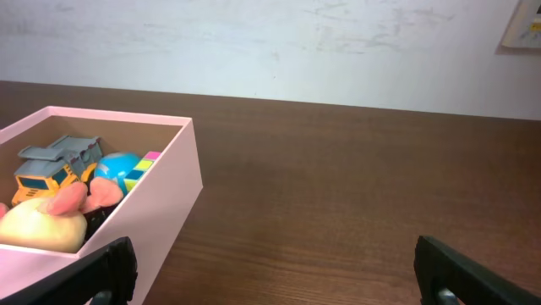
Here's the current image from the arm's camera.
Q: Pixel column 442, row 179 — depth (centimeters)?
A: 39.6
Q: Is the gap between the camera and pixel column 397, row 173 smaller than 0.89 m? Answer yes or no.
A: yes
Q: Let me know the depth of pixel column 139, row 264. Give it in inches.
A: 9.2
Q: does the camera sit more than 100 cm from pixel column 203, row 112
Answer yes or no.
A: no
